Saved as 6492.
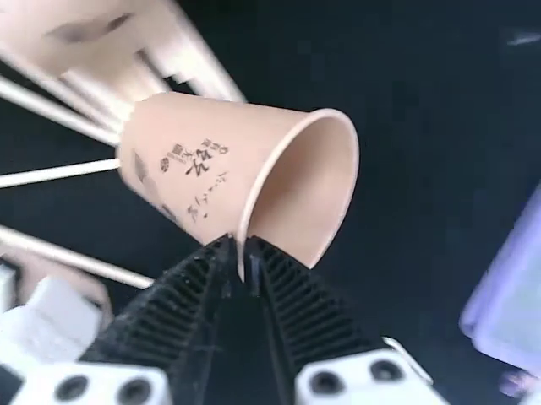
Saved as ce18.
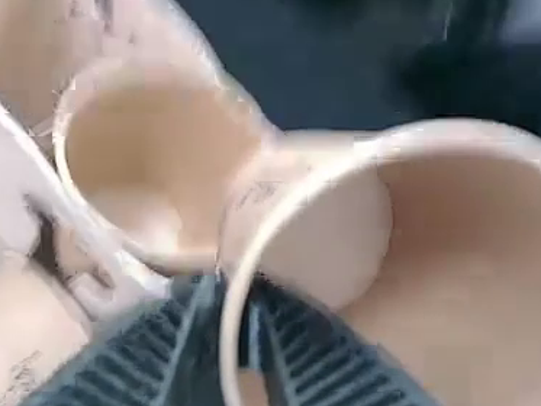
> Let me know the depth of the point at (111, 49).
0.26 meters.
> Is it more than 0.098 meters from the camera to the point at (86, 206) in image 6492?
Yep.
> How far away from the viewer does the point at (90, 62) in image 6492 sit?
0.22 meters.
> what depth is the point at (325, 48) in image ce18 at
0.48 meters.
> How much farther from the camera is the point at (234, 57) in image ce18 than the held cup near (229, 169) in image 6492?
0.30 meters.
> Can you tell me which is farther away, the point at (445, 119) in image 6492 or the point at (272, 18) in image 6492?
The point at (445, 119) in image 6492.
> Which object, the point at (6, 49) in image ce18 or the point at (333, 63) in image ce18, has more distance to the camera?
The point at (333, 63) in image ce18.
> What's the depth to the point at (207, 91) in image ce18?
0.24 meters.
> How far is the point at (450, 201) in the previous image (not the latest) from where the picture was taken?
0.32 meters.
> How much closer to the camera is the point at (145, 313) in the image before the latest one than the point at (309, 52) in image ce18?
0.37 meters.
